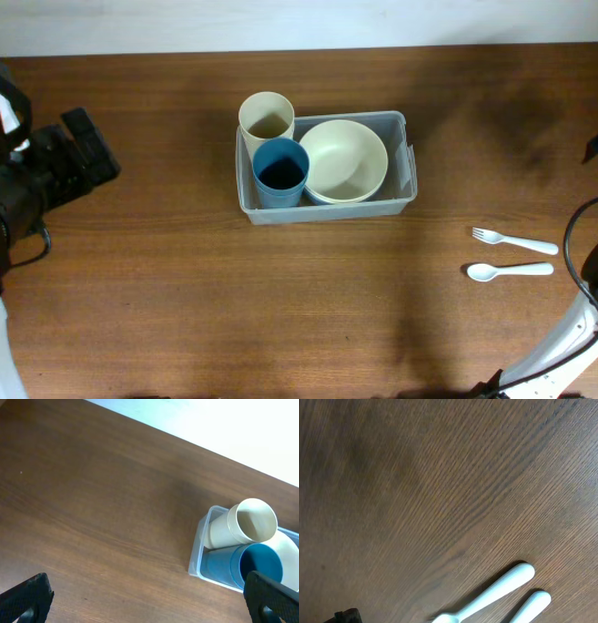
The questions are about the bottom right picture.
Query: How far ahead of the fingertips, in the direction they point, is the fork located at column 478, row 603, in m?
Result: approximately 0.136 m
